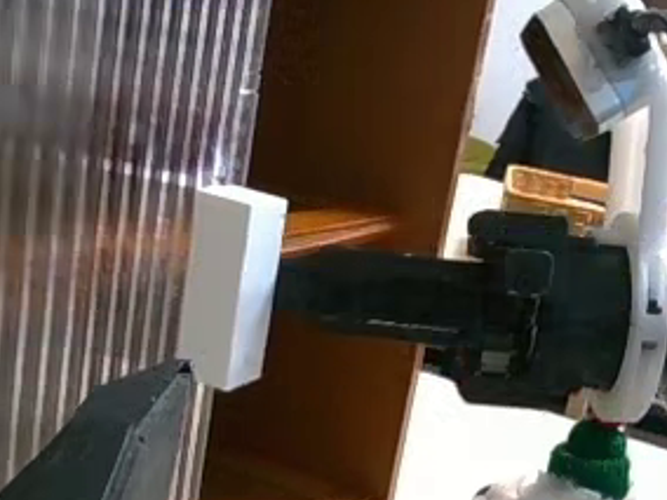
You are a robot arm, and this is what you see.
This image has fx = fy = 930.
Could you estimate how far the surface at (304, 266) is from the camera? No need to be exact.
11 inches

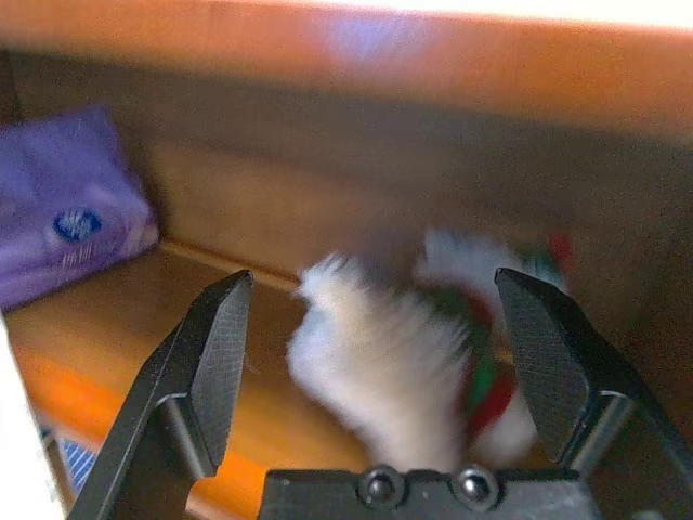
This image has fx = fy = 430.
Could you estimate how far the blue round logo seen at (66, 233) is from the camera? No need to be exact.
11 inches

